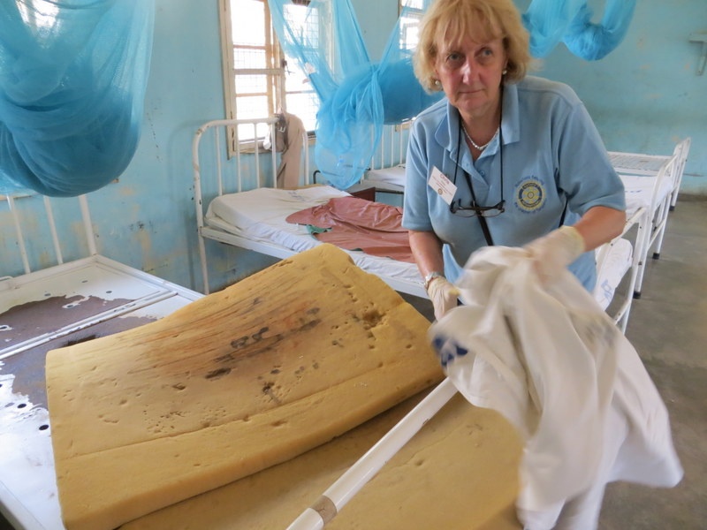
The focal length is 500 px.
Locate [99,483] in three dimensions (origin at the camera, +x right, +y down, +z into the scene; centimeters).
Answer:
(-42, 36, 83)

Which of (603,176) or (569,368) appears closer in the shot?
(569,368)

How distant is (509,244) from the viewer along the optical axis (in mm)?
1300

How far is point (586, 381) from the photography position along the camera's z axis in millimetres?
657

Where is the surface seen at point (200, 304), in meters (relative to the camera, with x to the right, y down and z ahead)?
(-0.39, 0.10, 1.27)

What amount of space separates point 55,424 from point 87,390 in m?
0.10

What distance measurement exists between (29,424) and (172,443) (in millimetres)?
529

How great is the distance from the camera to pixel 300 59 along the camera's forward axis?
2.75 m

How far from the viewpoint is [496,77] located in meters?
1.17

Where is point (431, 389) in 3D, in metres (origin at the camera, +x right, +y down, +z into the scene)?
(0.17, 0.27, 1.08)

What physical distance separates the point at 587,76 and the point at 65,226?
6.15 m

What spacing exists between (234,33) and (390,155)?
194cm

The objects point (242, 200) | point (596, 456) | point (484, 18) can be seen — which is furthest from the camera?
point (242, 200)

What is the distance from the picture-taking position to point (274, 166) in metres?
3.45

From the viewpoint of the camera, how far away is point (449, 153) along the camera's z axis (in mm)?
1314

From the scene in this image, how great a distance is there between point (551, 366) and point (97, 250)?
2619 millimetres

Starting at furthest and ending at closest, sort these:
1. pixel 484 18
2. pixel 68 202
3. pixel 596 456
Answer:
1. pixel 68 202
2. pixel 484 18
3. pixel 596 456

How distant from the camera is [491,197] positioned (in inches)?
50.6

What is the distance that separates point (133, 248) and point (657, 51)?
6.10 m

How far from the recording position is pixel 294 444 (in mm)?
923

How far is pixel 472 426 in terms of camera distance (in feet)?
3.17

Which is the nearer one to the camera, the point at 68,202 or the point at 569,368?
the point at 569,368

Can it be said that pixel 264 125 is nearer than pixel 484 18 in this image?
No
